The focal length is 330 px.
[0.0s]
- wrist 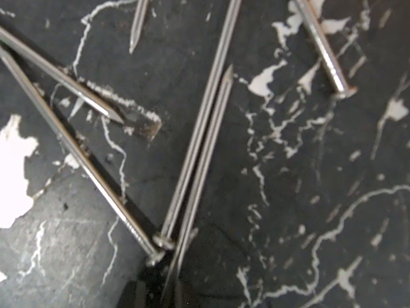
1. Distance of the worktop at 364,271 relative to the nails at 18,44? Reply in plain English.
The nails at 18,44 and the worktop at 364,271 are 116mm apart.
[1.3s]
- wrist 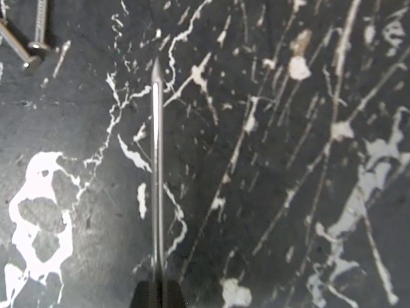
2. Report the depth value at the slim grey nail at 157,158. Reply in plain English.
From the viewpoint of this photo, the slim grey nail at 157,158 is 109mm away.
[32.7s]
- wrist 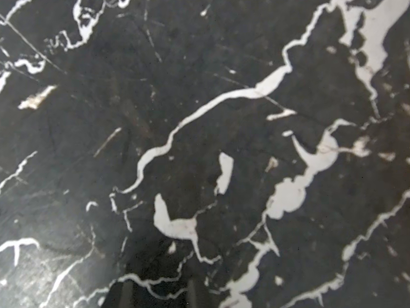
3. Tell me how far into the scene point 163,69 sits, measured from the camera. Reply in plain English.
Point 163,69 sits 95mm from the camera.
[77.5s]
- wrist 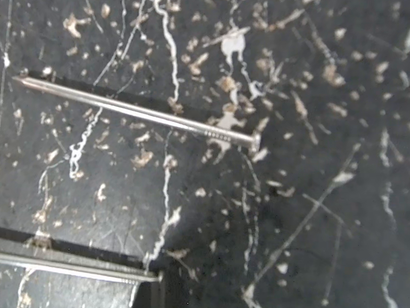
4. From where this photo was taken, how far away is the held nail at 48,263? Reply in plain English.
The camera sees the held nail at 48,263 at a depth of 107mm.
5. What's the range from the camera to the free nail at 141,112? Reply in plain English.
The free nail at 141,112 has a depth from the camera of 93mm.
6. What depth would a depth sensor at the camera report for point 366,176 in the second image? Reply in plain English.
Along the camera's viewing axis, point 366,176 in the second image is 116mm out.
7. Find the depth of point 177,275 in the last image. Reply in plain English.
Along the camera's viewing axis, point 177,275 in the last image is 103mm out.
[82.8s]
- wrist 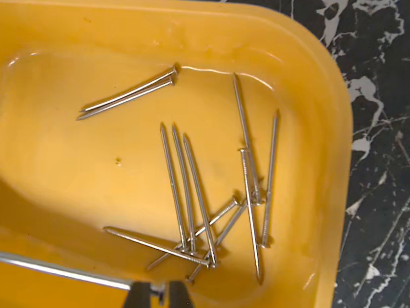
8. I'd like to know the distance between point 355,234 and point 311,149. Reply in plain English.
The distance from point 355,234 to point 311,149 is 50mm.
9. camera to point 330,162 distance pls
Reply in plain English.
Relative to the camera, point 330,162 sits at a depth of 148mm.
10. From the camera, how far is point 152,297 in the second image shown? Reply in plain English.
The z-distance from the camera to point 152,297 in the second image shown is 90mm.
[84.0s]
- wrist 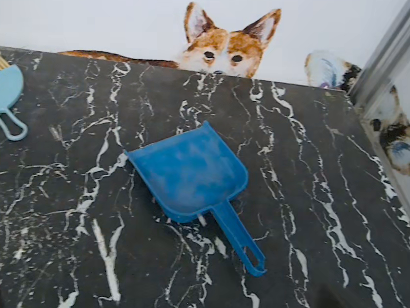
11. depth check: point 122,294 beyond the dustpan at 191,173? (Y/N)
N
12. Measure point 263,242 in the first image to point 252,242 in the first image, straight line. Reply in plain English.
The segment joining point 263,242 in the first image and point 252,242 in the first image has a length of 3mm.
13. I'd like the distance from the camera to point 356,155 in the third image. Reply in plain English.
The depth of point 356,155 in the third image is 104mm.
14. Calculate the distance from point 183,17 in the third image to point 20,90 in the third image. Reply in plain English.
Point 20,90 in the third image lies at a distance from point 183,17 in the third image of about 53mm.
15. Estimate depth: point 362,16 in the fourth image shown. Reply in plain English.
Relative to the camera, point 362,16 in the fourth image shown sits at a depth of 83mm.
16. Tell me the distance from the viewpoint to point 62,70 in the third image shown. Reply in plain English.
Measured from the camera, point 62,70 in the third image shown is 92mm away.
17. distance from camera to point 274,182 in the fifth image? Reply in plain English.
From the lens, point 274,182 in the fifth image is about 209mm away.
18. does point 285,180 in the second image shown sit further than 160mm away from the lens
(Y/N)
N
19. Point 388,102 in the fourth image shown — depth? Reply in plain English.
Point 388,102 in the fourth image shown sits 87mm from the camera.
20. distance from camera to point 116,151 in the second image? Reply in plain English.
Point 116,151 in the second image has a depth from the camera of 109mm.
